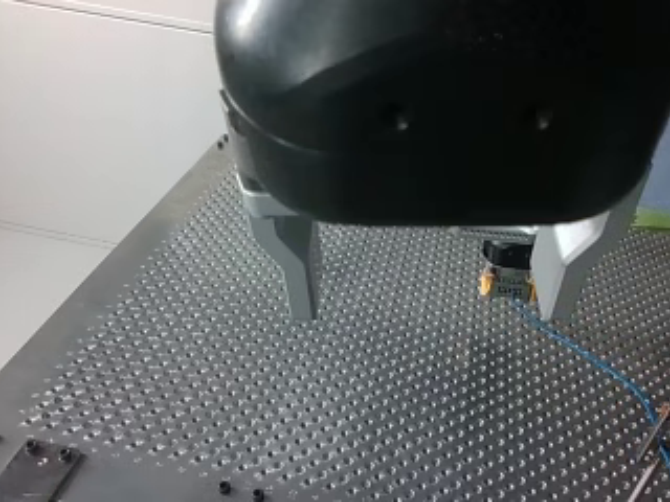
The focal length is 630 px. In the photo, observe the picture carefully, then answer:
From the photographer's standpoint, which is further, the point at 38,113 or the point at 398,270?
the point at 38,113

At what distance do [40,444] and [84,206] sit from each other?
152.1 cm

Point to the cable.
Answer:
(593, 362)

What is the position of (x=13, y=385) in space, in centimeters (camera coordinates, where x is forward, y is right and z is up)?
(63.2, -30.6, -13.0)

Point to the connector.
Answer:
(503, 281)

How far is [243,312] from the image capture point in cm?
74.6

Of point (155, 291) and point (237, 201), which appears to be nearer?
point (155, 291)

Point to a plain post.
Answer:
[648,477]

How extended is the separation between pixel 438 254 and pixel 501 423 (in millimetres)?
304

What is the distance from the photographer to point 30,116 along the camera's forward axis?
72.69 inches

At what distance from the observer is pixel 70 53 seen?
1709 mm

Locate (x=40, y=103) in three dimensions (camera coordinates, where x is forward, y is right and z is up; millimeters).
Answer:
(1817, -796, 400)

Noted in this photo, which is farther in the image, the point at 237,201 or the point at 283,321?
the point at 237,201

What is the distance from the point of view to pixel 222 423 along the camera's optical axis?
0.61 meters

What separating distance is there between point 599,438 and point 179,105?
1.41 metres

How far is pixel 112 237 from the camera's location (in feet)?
6.65

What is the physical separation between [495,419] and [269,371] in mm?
240

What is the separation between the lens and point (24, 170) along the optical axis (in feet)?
6.43

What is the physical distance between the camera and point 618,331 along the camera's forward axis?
770 mm

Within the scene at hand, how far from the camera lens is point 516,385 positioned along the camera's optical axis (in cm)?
67.9
